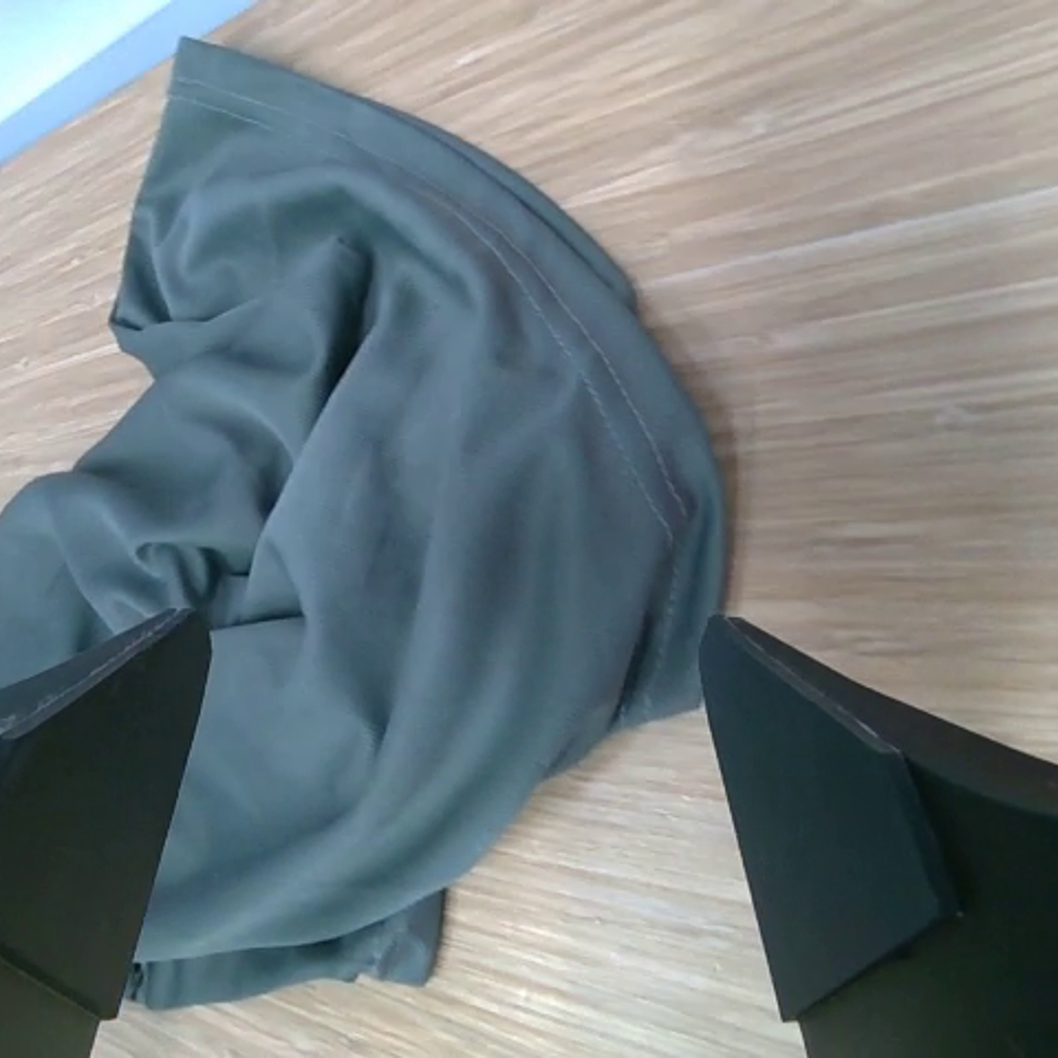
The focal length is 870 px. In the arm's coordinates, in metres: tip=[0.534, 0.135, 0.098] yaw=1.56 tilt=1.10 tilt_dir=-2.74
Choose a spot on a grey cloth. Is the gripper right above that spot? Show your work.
Grey cloth: at (408, 457)
Going straight down, the gripper lands at: (605, 625)
Error right in the image ≈ -0.057 m
Error up in the image ≈ 0.043 m
Image right, in the arm's axes = (cos(yaw), sin(yaw)) = (cos(1.56), sin(1.56)) = (0.011, 1.000)
Image up, in the arm's axes = (-sin(yaw), cos(yaw)) = (-1.000, 0.011)
Move = error right * image right + error up * image up = -0.057 * (0.011, 1.000) + 0.043 * (-1.000, 0.011) = (-0.044, -0.057) m
Goal = tip + move = (0.534, 0.135) + (-0.044, -0.057) = (0.490, 0.078) m
Distance to move = sqrt((-0.044)^2 + (-0.057)^2) = 0.072 m
Lined up (within 0.02 m)? 0.072 >= 0.02, so no
